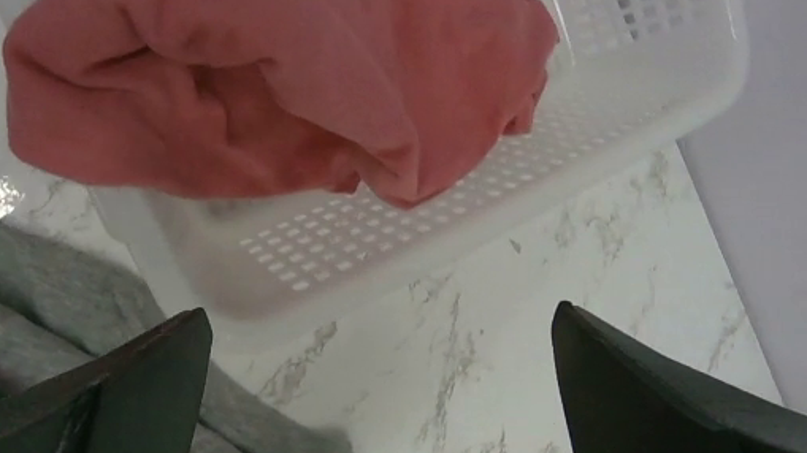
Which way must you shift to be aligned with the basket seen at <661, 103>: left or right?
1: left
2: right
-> 2: right
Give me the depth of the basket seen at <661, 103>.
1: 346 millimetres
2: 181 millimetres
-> 1: 346 millimetres
